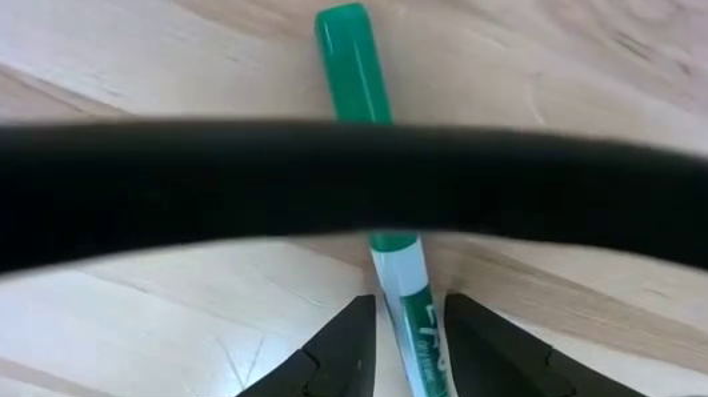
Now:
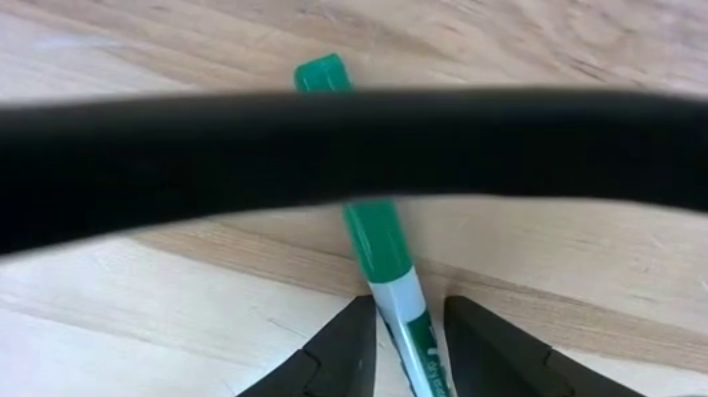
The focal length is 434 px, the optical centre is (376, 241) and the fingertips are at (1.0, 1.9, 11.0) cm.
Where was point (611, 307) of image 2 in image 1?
[622, 298]
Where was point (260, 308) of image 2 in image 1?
[261, 264]
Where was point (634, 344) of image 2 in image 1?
[641, 338]
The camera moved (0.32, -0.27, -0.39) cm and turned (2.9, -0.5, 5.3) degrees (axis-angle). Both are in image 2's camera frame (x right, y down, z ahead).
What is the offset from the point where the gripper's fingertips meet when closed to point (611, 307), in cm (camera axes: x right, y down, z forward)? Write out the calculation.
Same point in image 1: (622, 298)
Lens distortion: small
Corrected for the turn = (622, 298) rotated by (-2.9, 0.5, -5.3) degrees = (634, 297)
Disparity in x = 634 − 611 = 23 px
Pixels from centre = 634 − 376 = 258 px
Depth = (focal length × move right − pixels from centre × move ahead) / disparity = (434 × 0.32 − 258 × (-0.39)) / 23 = (138.88 − (-100.62)) / 23 = 239.5 / 23 = 10.4 cm
Right of the camera = (x − centre x) × depth / focal length = (611 − 376) × 10.4 / 434 = 5.6 cm
Down from the camera = (y − centre y) × depth / focal length = (307 − 241) × 10.4 / 434 = 1.6 cm
Offset = (right, down, depth) − fingertips = (5.6, 1.6, 10.4) − (1.0, 1.9, 11.0) = (4.6, -0.3, -0.6) cm
Between the fingers? maybe
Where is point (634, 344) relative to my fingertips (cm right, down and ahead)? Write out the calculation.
Same point in image 1: (641, 338)
Lens distortion: small
Corrected for the turn = (641, 338) rotated by (-2.9, 0.5, -5.3) degrees = (658, 336)
Disparity in x = 658 − 634 = 24 px
Pixels from centre = 658 − 376 = 282 px
Depth = (focal length × move right − pixels from centre × move ahead) / disparity = (434 × 0.32 − 282 × (-0.39)) / 24 = (138.88 − (-109.98)) / 24 = 248.86 / 24 = 10.4 cm
Right of the camera = (x − centre x) × depth / focal length = (634 − 376) × 10.4 / 434 = 6.2 cm
Down from the camera = (y − centre y) × depth / focal length = (344 − 241) × 10.4 / 434 = 2.5 cm
Offset = (right, down, depth) − fingertips = (6.2, 2.5, 10.4) − (1.0, 1.9, 11.0) = (5.2, 0.6, -0.6) cm
Between the fingers? no
